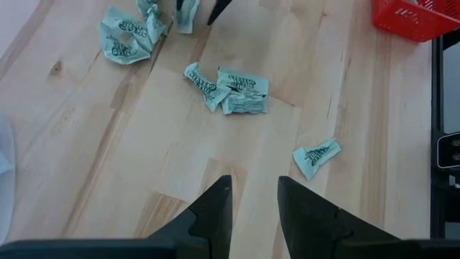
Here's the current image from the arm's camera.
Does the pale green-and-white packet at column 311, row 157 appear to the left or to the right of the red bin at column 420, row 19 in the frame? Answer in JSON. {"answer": "left"}
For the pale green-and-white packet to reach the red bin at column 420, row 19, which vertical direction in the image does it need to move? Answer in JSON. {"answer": "up"}
